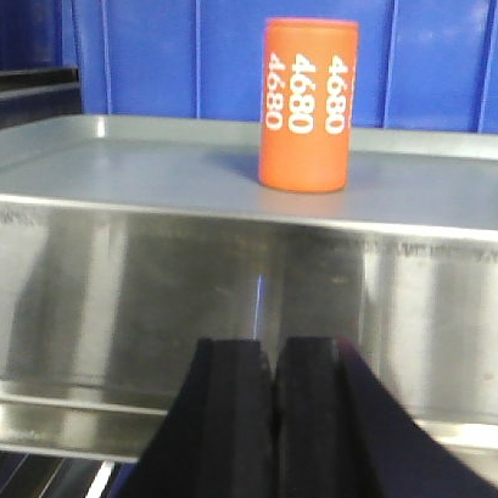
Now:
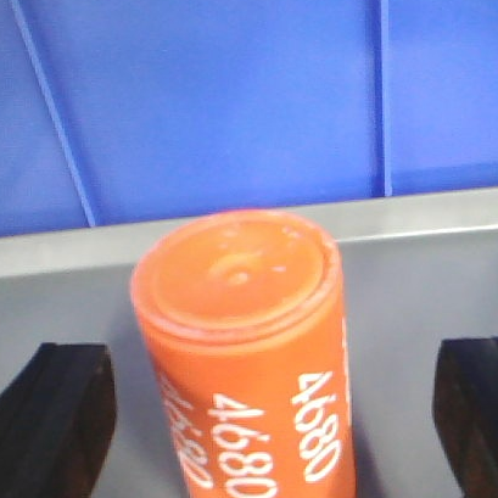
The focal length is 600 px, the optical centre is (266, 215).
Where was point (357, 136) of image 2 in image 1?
[371, 89]
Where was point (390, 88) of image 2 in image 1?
[394, 60]
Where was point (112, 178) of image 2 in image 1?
[217, 92]
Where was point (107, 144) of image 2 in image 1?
[221, 69]
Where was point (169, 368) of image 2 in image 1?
[280, 45]
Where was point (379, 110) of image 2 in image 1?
[386, 73]
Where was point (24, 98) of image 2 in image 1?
[183, 30]
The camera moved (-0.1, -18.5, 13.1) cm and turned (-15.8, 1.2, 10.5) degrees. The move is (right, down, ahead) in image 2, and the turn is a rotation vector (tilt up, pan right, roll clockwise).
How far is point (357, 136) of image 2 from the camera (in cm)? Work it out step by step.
Same point in image 1: (371, 89)
Lens distortion: small
Without the rotation = (371, 89) rotated by (15.8, -1.2, -10.5) degrees = (325, -116)
Parallax in y = -116 - 136 = -252 px
Pixels from centre = -116 - 215 = -331 px
Depth = (focal length · move down - pixels from centre · move ahead) / parallax = (600 · (-18.5) - (-331) · 13.1) / (-252) = (-11100 - (-4336.1)) / (-252) = -6763.9 / (-252) = 26.8 cm
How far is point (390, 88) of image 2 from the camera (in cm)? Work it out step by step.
Same point in image 1: (394, 60)
Lens distortion: small
Without the rotation = (394, 60) rotated by (15.8, -1.2, -10.5) degrees = (346, -157)
Parallax in y = -157 - 88 = -245 px
Pixels from centre = -157 - 215 = -372 px
Depth = (focal length · move down - pixels from centre · move ahead) / parallax = (600 · (-18.5) - (-372) · 13.1) / (-245) = (-11100 - (-4873.2)) / (-245) = -6226.8 / (-245) = 25.4 cm
